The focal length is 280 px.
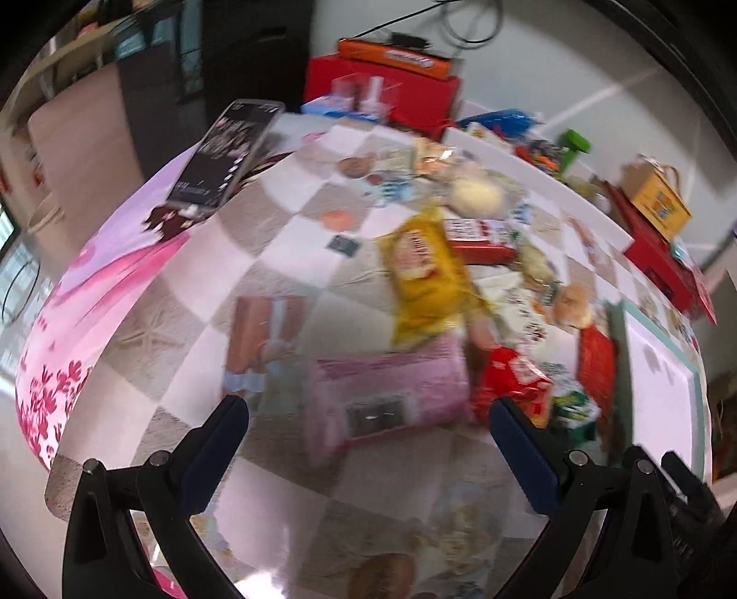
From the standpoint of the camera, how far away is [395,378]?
14.8 cm

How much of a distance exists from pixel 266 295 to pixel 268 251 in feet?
0.137

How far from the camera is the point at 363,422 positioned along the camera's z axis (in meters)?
0.138

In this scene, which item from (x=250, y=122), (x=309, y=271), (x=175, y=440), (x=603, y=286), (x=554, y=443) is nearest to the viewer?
(x=554, y=443)

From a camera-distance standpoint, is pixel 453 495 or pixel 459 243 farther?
pixel 459 243

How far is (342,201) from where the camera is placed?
0.881ft

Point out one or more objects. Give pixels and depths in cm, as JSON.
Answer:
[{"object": "phone", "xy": [226, 152], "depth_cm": 23.9}, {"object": "checkered tablecloth", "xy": [286, 295], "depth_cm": 20.6}, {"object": "yellow packet", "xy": [424, 272], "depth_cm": 17.5}, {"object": "pink packet", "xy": [387, 392], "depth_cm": 14.5}, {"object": "small red packet", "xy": [511, 383], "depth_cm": 15.1}]

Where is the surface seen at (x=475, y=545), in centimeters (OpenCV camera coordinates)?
(7.3, 15.3, 13.3)

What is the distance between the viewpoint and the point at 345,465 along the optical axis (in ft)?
0.508

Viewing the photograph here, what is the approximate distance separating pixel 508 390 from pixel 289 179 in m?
0.271

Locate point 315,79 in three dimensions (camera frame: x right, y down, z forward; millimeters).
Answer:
(-109, -504, 437)

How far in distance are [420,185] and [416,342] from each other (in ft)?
0.693

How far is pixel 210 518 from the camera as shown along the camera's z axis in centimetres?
12.0

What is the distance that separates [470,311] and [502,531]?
177mm

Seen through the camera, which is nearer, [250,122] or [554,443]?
[554,443]

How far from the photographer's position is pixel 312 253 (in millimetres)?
229

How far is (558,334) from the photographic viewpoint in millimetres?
235

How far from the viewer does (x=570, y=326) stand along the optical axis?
24.4 centimetres
